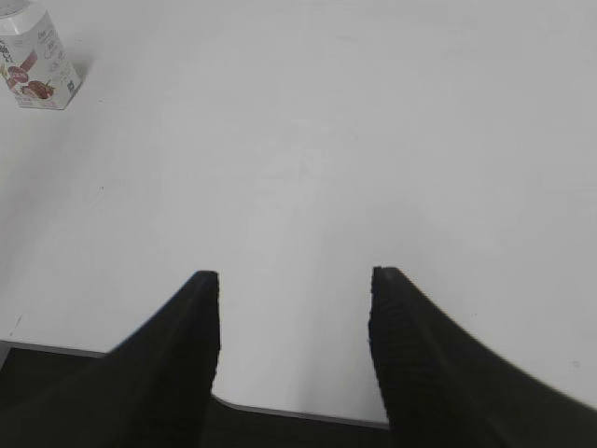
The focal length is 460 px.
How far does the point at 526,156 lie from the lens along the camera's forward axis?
1.516 ft

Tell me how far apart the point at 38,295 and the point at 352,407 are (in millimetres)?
264

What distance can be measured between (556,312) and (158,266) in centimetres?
32.7

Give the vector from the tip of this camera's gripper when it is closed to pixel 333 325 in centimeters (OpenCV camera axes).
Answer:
(2.7, 6.7, 23.9)

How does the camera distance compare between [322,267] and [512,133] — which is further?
[512,133]

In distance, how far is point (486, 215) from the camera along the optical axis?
16.56 inches

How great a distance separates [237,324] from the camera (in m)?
0.360

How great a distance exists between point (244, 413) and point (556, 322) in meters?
0.249

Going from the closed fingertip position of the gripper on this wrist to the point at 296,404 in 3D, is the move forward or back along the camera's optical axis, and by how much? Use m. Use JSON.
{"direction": "forward", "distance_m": 0.205}

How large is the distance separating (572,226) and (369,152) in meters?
0.195

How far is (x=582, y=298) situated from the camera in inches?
14.68

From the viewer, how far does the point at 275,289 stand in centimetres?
37.8

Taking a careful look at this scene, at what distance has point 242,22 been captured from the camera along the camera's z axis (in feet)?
1.965

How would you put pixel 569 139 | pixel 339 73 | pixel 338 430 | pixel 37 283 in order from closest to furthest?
1. pixel 338 430
2. pixel 37 283
3. pixel 569 139
4. pixel 339 73

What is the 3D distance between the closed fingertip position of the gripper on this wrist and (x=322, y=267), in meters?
0.271

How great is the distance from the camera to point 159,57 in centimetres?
55.8

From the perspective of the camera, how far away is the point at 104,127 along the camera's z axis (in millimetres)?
489

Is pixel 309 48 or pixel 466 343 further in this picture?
pixel 309 48

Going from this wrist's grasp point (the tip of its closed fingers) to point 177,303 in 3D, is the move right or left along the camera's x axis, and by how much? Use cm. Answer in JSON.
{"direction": "left", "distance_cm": 2.5}

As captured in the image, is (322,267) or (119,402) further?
(322,267)

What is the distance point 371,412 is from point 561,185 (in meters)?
0.283

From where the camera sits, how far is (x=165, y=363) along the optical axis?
3.04 inches

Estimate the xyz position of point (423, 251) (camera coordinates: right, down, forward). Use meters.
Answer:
(0.108, 0.039, 0.399)

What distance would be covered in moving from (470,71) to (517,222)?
213mm

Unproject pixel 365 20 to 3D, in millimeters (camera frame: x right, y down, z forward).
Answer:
(85, -245, 602)

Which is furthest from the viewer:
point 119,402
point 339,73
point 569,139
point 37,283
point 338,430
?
point 339,73

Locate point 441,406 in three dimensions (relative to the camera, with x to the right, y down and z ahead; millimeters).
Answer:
(22, 31, 71)
